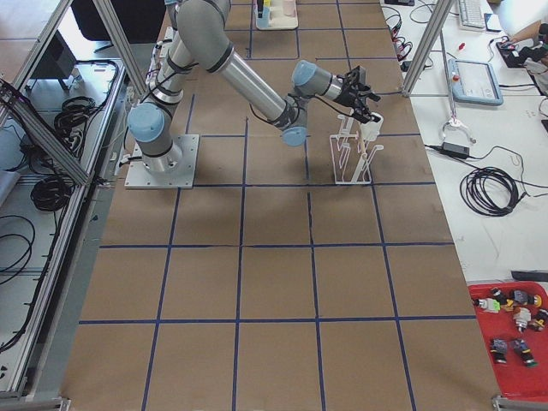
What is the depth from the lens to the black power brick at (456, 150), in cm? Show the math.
Physical span: about 12.3 cm
Edges: (441, 146), (470, 153)
Apparent span = sqrt((470 - 441)^2 + (153 - 146)^2) = 30 px
Focal length: about 320 px
Distance = focal length * physical span / apparent span = 320 * 12.3 / 30 = 131.2 cm
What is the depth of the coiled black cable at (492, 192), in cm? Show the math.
Physical span: about 22.5 cm
Edges: (461, 192), (522, 192)
Apparent span = 522 - 461 = 61 px
Distance = focal length * physical span / apparent span = 320 * 22.5 / 61 = 118.0 cm
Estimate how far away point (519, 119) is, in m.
1.431
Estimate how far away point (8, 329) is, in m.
1.555
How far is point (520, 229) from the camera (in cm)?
115.9
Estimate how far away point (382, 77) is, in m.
1.469
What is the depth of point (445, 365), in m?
0.880
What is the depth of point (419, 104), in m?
1.488
